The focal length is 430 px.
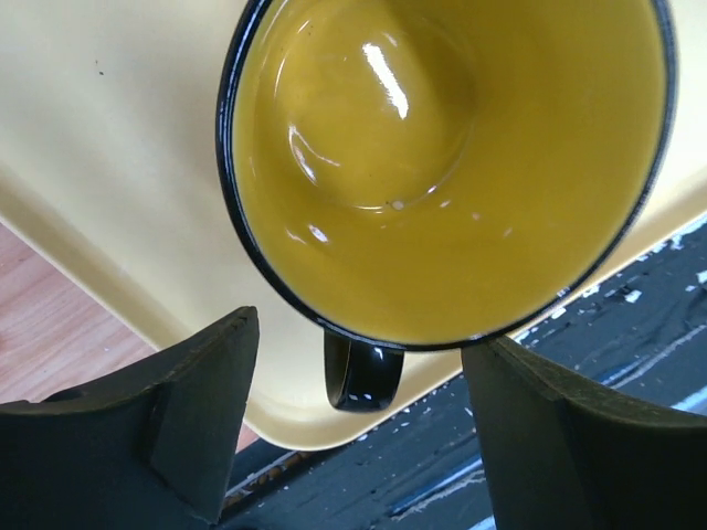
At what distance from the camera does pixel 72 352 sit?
6.95 inches

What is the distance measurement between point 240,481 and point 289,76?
0.21 meters

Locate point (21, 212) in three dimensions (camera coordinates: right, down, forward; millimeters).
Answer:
(-114, -19, 144)

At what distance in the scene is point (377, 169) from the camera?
14.3 centimetres

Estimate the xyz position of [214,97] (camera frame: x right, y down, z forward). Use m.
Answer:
(-0.049, -0.057, 0.144)

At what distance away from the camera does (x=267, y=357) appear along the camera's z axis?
192mm

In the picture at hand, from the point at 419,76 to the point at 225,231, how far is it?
89mm

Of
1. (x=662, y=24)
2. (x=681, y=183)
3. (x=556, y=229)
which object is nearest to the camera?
(x=662, y=24)

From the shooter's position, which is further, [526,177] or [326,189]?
[326,189]

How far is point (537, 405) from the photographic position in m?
0.08

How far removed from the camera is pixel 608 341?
0.23 m

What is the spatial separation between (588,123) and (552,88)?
14 millimetres

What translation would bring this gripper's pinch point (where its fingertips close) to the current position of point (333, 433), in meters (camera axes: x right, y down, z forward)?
(-0.012, 0.061, 0.059)

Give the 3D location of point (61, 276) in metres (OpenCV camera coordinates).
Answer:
(-0.114, 0.003, 0.162)

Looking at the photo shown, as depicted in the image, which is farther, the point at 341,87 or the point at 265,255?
the point at 341,87

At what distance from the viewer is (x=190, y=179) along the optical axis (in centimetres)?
15.3

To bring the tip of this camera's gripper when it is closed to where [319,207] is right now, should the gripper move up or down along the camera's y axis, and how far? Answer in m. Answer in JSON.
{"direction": "up", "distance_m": 0.038}

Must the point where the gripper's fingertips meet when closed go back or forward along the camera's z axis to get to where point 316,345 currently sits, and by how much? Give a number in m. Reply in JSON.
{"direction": "forward", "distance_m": 0.045}

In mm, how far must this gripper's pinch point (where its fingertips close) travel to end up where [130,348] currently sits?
102

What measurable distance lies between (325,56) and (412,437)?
0.633 ft

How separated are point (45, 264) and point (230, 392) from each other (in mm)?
98

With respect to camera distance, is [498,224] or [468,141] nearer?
[498,224]

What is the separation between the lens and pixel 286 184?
0.435 ft

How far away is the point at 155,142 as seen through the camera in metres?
0.15

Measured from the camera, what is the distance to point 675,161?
7.36 inches

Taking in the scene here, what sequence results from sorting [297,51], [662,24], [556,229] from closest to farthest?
[662,24], [556,229], [297,51]

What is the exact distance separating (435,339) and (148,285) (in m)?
0.12
